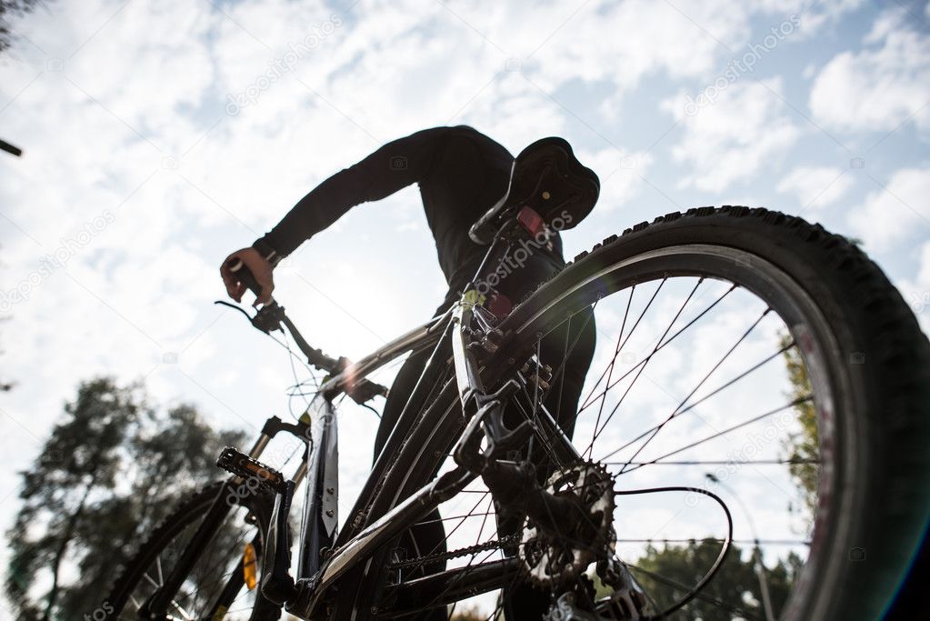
Q: At what distance from the camera does the surface at 374,189 appear (cm)?
A: roughly 128.0 centimeters
Q: whats closer to the camera the surface at 658,241 or the handlebar at 312,354
A: the surface at 658,241
Q: The bicycle saddle at 543,189 — depth (cm)?
A: roughly 100.4 centimeters
